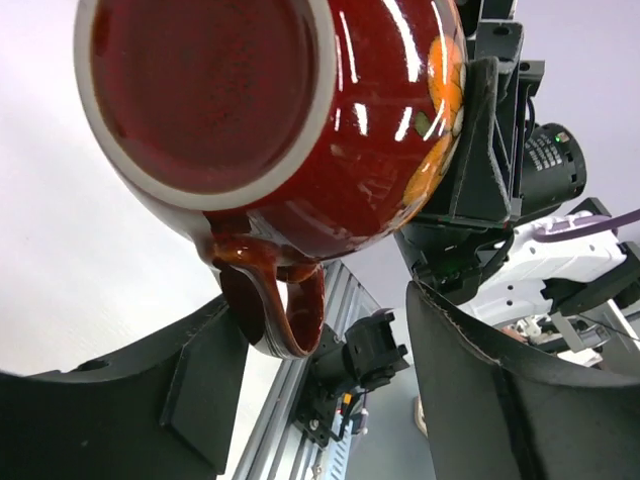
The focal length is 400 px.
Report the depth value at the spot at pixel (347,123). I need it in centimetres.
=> 8 cm
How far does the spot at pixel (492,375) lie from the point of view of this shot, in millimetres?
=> 68 mm
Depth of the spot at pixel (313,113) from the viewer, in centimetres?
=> 7 cm
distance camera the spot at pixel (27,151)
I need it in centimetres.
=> 41 cm
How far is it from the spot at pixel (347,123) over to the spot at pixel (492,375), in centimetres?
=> 5 cm
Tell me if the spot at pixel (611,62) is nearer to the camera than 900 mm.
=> Yep
